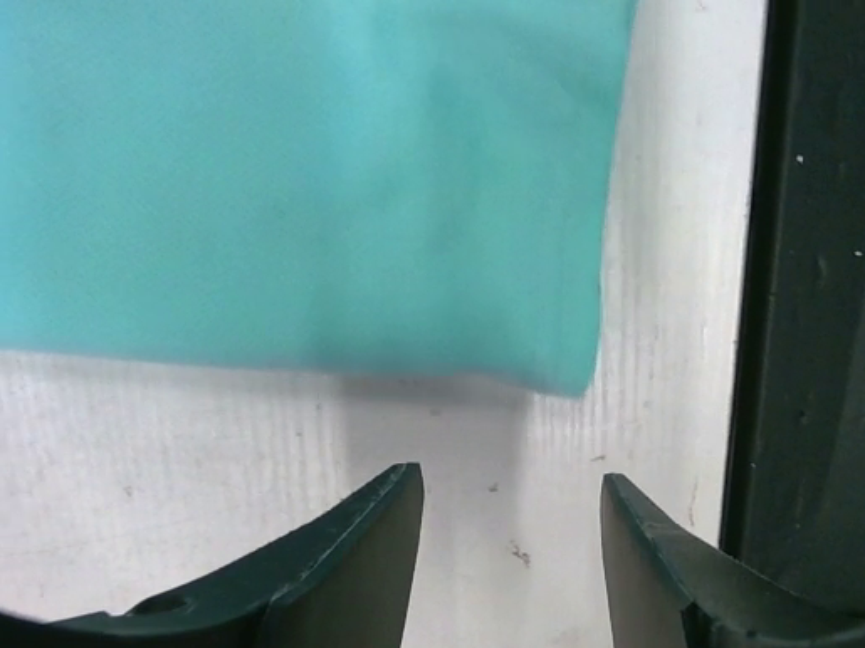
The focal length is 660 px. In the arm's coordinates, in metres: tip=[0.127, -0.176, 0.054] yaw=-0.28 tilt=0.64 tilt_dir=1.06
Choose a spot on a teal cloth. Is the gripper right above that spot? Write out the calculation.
Teal cloth: at (338, 185)
Going straight down, the gripper lands at: (489, 429)
Error right in the image ≈ -0.038 m
Error up in the image ≈ 0.067 m
Image right, in the arm's axes = (cos(yaw), sin(yaw)) = (cos(-0.28), sin(-0.28)) = (0.961, -0.276)
Image up, in the arm's axes = (-sin(yaw), cos(yaw)) = (0.276, 0.961)
Move = error right × image right + error up × image up = -0.038 × (0.961, -0.276) + 0.067 × (0.276, 0.961) = (-0.018, 0.075) m
Target = tip + move = (0.127, -0.176) + (-0.018, 0.075) = (0.109, -0.101) m
Distance to move = √((-0.018)² + 0.075²) = 0.077 m
Lined up (within 0.02 m)? 0.077 ≥ 0.02, so no
